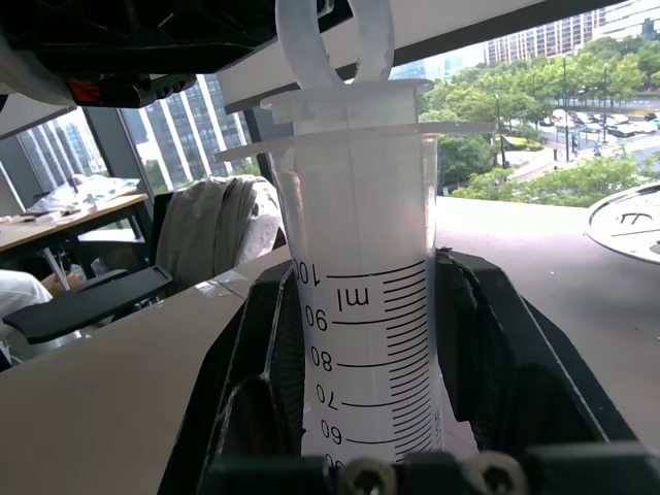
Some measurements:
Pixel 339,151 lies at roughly 7.4 centimetres from the camera.
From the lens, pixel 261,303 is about 7.9 centimetres away.
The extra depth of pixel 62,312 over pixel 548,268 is 45.4 centimetres.
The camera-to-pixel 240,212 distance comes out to 102.1 centimetres.
